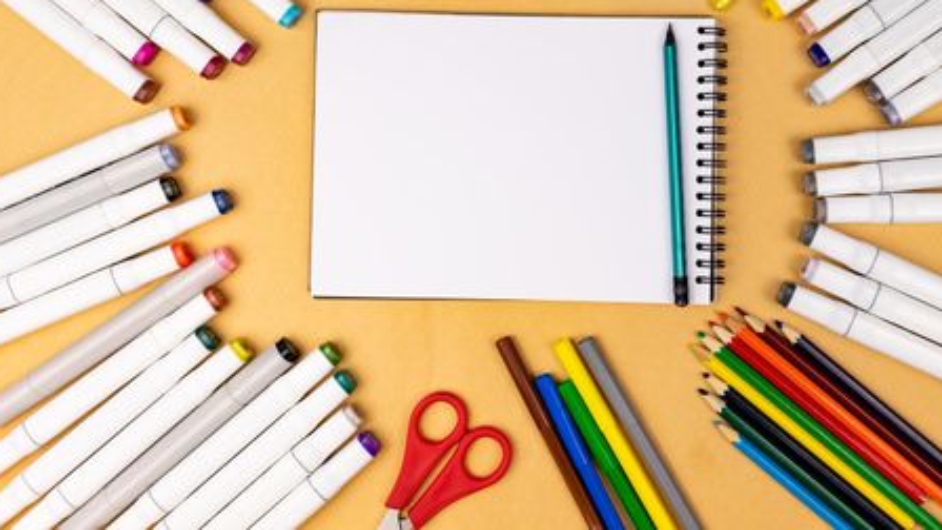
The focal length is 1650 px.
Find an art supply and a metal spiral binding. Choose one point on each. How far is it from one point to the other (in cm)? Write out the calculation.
Art supply: pixel (547, 194), depth ≈ 85.1 cm
Metal spiral binding: pixel (711, 158), depth ≈ 85.1 cm
Difference across the image ≈ 8.6 cm
Depth difference = 85.1 - 85.1 = 0.0 cm
Straight-line distance = sqrt(difference across the image^2 + depth difference^2) = sqrt(8.6^2 + 0.0^2) = 8.6 cm
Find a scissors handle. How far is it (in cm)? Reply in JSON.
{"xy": [425, 449], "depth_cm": 83.8}
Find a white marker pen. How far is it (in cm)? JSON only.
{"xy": [922, 354], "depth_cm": 83.4}
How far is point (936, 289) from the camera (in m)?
0.83
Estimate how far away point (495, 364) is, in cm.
84.9
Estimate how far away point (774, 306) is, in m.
0.85
